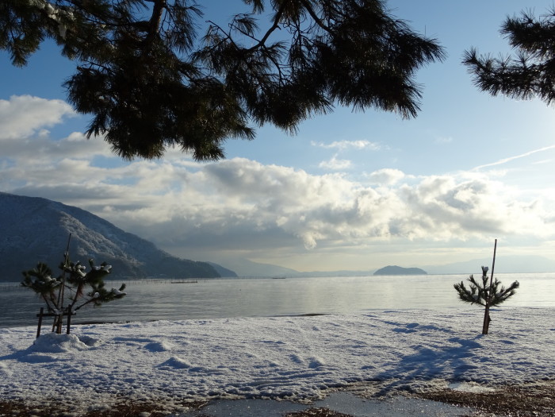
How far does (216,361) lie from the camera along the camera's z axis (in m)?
9.59

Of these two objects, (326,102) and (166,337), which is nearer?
(326,102)

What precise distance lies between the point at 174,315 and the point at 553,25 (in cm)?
3604

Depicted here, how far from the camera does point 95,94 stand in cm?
500

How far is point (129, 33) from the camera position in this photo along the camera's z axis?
479cm

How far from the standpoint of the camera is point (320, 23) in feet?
16.1

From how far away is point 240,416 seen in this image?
5.80 meters

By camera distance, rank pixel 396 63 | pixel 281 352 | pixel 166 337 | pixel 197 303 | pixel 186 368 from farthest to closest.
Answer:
pixel 197 303
pixel 166 337
pixel 281 352
pixel 186 368
pixel 396 63

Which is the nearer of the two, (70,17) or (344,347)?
(70,17)

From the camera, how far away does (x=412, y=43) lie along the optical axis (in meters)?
4.52

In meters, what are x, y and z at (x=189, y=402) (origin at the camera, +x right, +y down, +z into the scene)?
(-1.42, 3.10, 6.59)

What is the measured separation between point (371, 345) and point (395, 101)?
8.66 m

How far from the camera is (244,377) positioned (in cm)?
809

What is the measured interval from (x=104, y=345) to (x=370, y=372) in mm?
7398

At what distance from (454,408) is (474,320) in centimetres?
1244

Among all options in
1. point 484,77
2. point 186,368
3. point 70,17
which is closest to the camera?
point 70,17

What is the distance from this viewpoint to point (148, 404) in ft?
21.2

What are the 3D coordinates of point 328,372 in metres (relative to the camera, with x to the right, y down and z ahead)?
(1.05, 3.36, 8.42)

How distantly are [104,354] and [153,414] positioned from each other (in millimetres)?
4991

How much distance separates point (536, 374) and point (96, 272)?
36.9 ft

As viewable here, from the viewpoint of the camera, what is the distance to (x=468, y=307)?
34.4m

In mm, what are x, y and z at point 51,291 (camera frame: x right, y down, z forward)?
(-6750, 2482, 12266)

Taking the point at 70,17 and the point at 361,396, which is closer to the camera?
the point at 70,17
